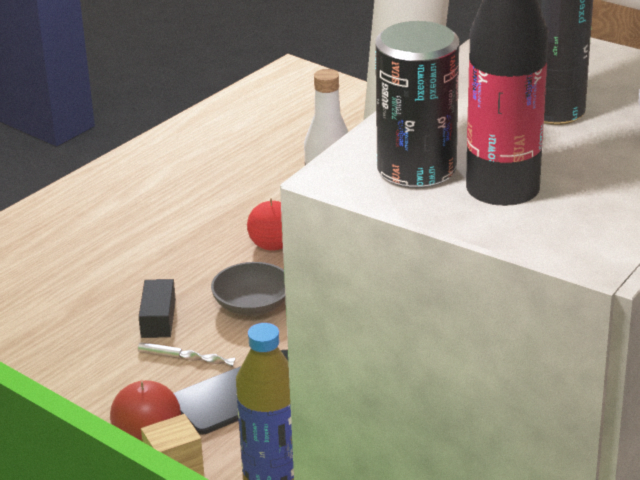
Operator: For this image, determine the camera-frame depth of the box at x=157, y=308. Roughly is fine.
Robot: about 1.9 metres
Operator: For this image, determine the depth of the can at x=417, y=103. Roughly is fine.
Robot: about 1.3 metres
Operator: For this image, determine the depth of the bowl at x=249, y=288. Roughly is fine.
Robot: about 1.9 metres
